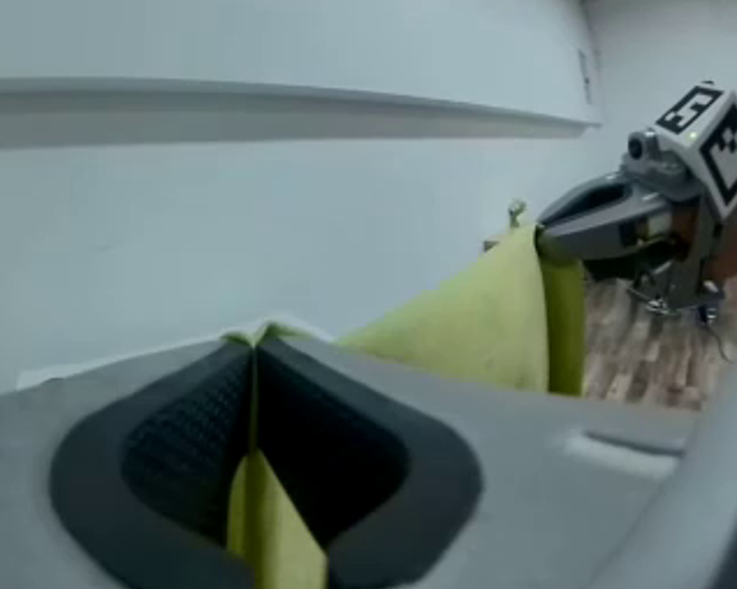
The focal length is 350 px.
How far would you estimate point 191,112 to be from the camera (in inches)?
32.39

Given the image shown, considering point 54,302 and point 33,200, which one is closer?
point 33,200

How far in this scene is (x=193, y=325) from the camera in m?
1.020

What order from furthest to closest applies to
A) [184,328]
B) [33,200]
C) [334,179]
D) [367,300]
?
1. [367,300]
2. [334,179]
3. [184,328]
4. [33,200]

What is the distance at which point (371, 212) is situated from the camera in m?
1.428

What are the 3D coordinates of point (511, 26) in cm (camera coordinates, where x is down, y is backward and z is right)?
(-156.1, -183.5, 102.9)

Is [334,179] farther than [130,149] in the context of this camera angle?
Yes

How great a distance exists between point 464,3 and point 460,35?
0.236 meters

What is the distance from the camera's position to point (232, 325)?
3.663 ft

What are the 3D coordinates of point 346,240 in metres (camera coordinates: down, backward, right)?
(-0.205, -1.366, -0.080)

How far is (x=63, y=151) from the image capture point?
615 mm

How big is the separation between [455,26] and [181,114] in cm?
138.9

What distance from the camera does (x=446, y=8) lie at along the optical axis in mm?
1341

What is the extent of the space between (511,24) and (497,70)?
0.506 m

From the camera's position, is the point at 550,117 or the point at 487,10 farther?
the point at 550,117

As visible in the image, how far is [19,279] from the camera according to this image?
0.634m

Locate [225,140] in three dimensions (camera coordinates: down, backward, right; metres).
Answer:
(-0.456, -0.925, -0.419)

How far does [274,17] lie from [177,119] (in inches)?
17.06

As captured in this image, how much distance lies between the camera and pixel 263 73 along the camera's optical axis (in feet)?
2.632

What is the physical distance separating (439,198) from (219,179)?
112.9 cm

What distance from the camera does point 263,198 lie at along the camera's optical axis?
1069 millimetres

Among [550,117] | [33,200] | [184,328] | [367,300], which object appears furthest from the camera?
[550,117]

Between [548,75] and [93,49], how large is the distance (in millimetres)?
2932
